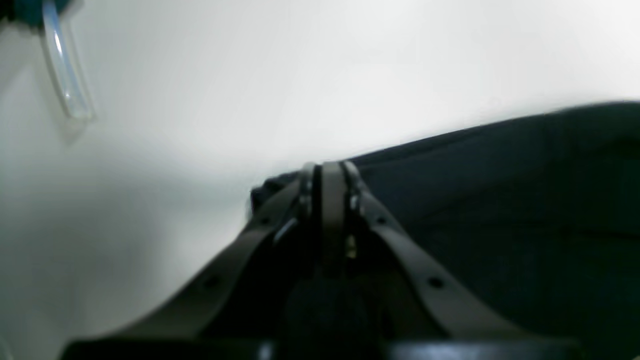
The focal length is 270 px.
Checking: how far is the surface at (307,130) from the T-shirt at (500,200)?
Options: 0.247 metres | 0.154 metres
0.154 metres
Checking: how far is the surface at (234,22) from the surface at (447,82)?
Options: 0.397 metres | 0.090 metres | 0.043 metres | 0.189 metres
0.189 metres
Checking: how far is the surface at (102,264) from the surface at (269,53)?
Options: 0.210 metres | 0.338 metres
0.210 metres
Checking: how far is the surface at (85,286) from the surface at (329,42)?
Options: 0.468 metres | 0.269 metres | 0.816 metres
0.269 metres
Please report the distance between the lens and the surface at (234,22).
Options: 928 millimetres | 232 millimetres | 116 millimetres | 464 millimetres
232 millimetres
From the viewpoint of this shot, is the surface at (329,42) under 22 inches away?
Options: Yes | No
Yes
